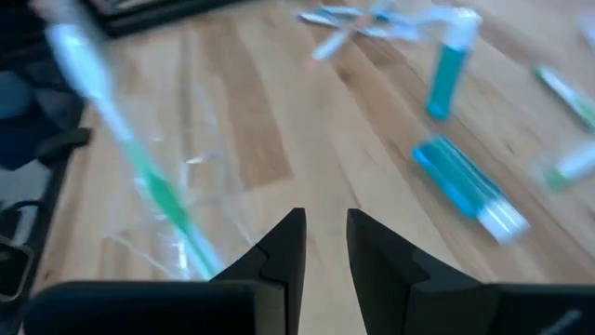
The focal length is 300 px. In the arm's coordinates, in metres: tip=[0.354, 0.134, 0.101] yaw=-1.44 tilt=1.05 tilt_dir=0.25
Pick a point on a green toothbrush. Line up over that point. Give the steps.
Green toothbrush: at (138, 163)
Spot straight below the gripper: (348, 305)
Offset right in the image ~ -0.202 m
Offset up in the image ~ 0.147 m
Image right, in the arm's axes = (cos(yaw), sin(yaw)) = (cos(-1.44), sin(-1.44)) = (0.130, -0.991)
Image up, in the arm's axes = (-sin(yaw), cos(yaw)) = (0.991, 0.130)
Move = offset right * image right + offset up * image up = -0.202 * (0.130, -0.991) + 0.147 * (0.991, 0.130) = (0.119, 0.219) m
Goal = tip + move = (0.354, 0.134) + (0.119, 0.219) = (0.473, 0.353) m
Distance to move = sqrt(0.119**2 + 0.219**2) = 0.249 m
Already lined up (within 0.02 m)? 0.249 >= 0.02, so no
